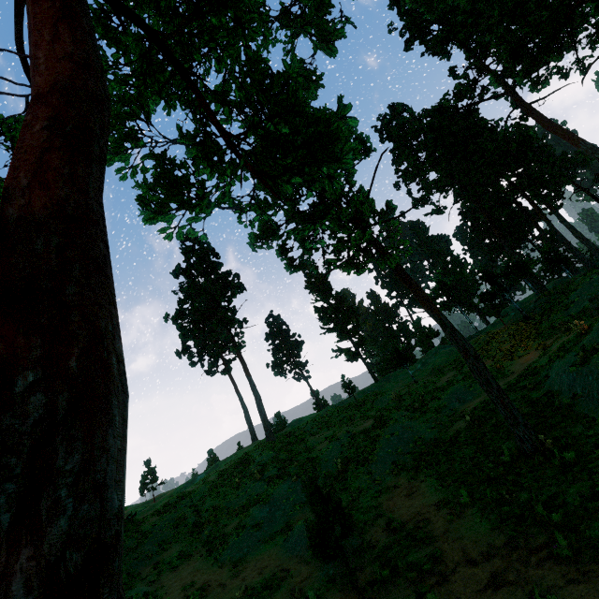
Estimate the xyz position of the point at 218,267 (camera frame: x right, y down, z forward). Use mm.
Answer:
(-11319, -4515, 41875)

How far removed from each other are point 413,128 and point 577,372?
40.3m

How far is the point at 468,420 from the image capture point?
1644 centimetres

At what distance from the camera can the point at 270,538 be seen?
1531 centimetres

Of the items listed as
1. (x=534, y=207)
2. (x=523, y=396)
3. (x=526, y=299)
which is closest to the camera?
(x=523, y=396)

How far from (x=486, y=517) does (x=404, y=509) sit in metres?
4.10

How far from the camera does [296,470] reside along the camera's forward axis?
816 inches

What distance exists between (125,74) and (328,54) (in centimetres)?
355

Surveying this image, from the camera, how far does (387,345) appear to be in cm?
5944

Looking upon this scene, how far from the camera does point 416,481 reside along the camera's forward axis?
14.6 metres

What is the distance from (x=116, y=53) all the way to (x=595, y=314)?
24.8m

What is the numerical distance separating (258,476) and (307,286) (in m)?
34.2

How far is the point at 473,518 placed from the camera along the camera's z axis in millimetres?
9805

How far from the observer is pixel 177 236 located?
12.5ft

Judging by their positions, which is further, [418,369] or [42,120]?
[418,369]

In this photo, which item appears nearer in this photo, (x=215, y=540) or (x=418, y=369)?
(x=215, y=540)

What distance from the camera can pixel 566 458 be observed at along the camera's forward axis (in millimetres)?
9336

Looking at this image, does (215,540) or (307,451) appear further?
(307,451)

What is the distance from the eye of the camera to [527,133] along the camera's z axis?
31.6 m

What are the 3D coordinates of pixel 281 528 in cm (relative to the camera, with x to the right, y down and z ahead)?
(-96, 1199, 1570)

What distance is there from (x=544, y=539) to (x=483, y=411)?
9790 mm

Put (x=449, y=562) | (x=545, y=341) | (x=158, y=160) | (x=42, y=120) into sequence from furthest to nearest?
(x=545, y=341), (x=449, y=562), (x=158, y=160), (x=42, y=120)

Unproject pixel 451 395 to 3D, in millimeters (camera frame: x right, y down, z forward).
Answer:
(10632, 6707, 20938)
